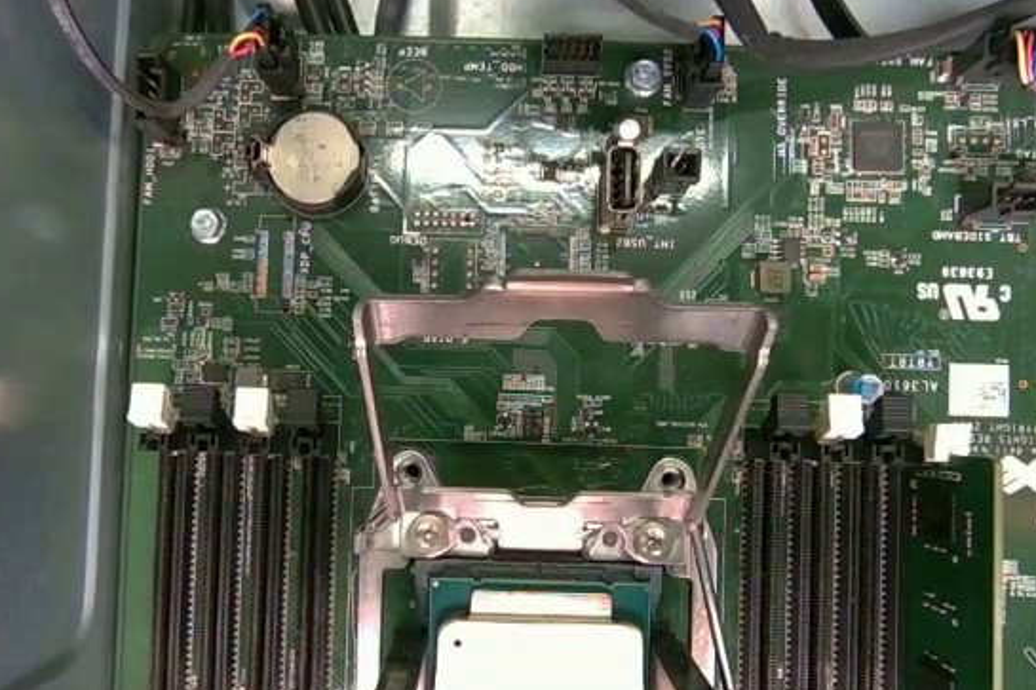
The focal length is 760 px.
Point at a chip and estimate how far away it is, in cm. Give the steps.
Position in the image: (879, 141)
Edge pixels: (852, 147), (903, 147)
Apparent size = 903 - 852 = 51 px
Real size ≈ 1.1 cm
Distance from the camera = focal length · real size / apparent size = 760 · 1.1 / 51 = 16.4 cm
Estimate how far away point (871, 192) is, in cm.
16.4
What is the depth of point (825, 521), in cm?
15.8
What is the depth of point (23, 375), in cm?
13.4
